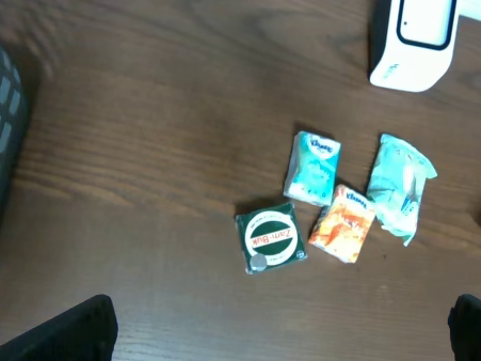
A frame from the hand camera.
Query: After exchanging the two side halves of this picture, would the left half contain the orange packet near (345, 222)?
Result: yes
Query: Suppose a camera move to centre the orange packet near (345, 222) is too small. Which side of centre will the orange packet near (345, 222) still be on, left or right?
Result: right
